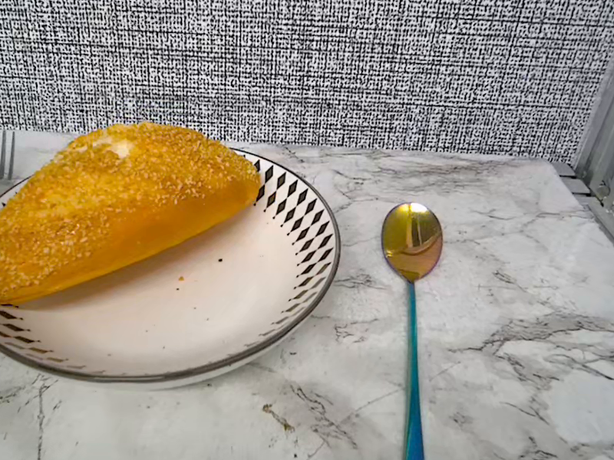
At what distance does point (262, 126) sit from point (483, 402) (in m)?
0.320

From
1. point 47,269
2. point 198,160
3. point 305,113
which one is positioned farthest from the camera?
point 305,113

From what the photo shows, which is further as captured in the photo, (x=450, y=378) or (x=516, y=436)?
(x=450, y=378)

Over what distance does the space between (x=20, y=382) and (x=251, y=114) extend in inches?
12.42

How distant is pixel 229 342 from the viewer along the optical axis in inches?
10.26

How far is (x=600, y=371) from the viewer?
28.1 cm

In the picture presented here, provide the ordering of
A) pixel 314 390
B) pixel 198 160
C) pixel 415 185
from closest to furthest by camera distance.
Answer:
pixel 314 390 → pixel 198 160 → pixel 415 185

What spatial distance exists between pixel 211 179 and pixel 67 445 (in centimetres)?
14.4

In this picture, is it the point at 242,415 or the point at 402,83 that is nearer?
the point at 242,415

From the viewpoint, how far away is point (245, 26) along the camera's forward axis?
1.495 ft

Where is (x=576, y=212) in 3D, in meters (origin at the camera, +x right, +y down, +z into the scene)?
(0.201, -0.011, 0.408)

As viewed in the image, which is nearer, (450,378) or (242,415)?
(242,415)

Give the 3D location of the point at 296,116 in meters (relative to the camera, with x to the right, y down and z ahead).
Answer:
(-0.012, -0.099, 0.492)

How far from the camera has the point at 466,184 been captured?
432 mm

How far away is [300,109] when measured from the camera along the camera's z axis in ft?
1.605

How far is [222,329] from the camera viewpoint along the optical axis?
10.68 inches

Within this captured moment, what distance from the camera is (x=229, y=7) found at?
44.9cm

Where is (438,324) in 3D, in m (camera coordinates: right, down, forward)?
(0.073, 0.050, 0.298)

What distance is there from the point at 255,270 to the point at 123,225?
0.091 metres

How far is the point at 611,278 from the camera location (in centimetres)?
34.8

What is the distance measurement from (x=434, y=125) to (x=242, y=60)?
0.611 feet

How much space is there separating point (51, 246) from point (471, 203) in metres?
0.301

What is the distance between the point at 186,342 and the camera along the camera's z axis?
10.31 inches
